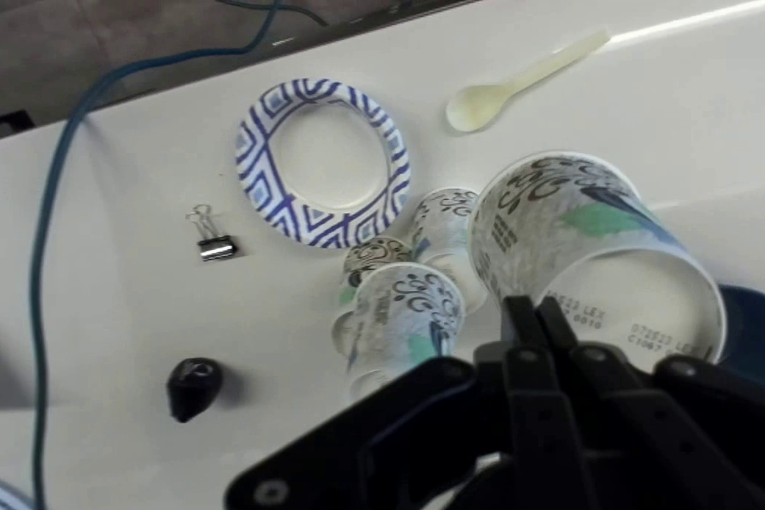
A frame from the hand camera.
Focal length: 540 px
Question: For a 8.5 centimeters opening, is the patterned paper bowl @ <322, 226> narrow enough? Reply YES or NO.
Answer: NO.

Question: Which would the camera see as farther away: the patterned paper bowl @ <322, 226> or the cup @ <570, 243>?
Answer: Probably the patterned paper bowl.

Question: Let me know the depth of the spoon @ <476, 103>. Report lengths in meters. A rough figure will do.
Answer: 0.46 meters from the camera.

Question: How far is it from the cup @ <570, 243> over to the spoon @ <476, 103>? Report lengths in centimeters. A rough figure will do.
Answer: My estimate is 32 centimeters.

